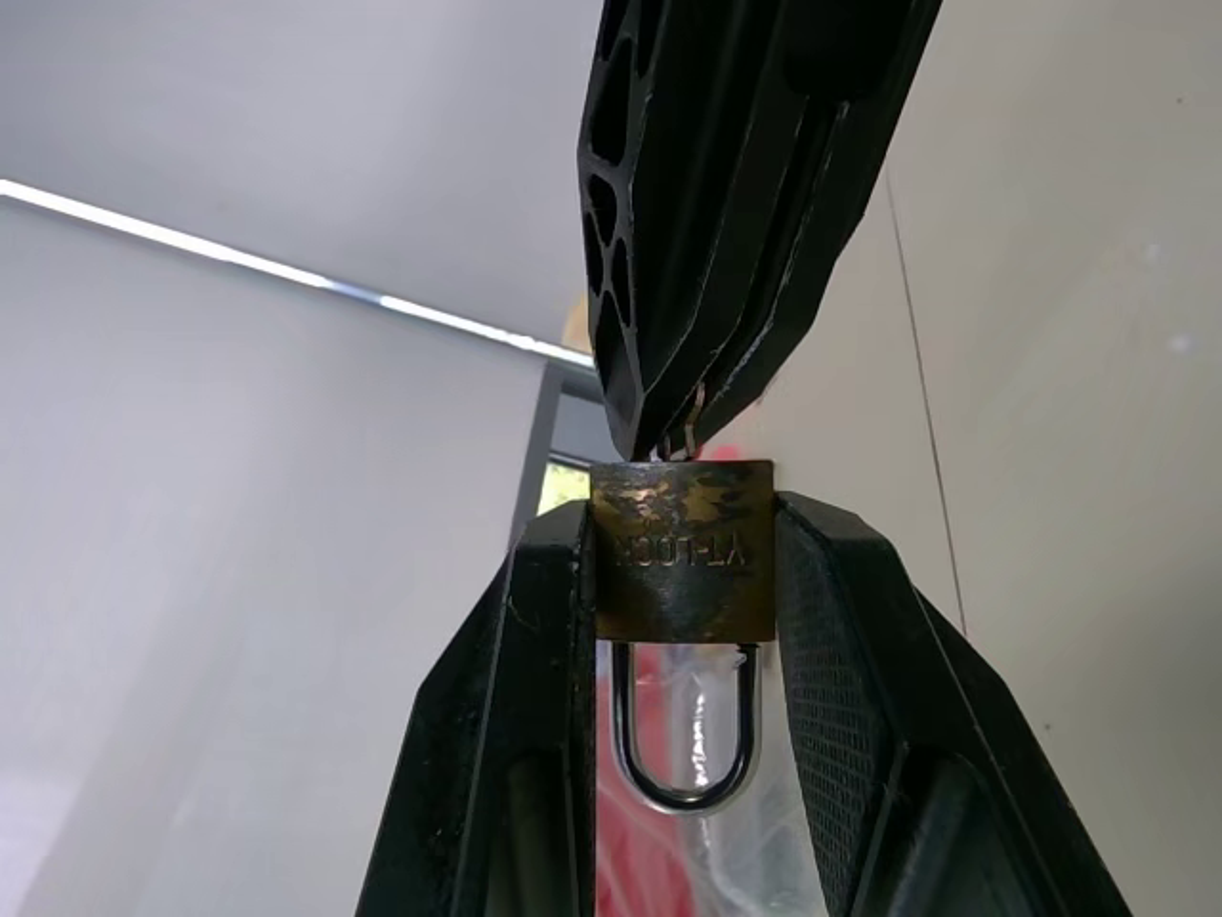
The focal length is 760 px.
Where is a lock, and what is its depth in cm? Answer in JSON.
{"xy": [680, 526], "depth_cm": 9.4}
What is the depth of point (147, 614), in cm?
76.7
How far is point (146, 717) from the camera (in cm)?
72.9
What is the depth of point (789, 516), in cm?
8.7
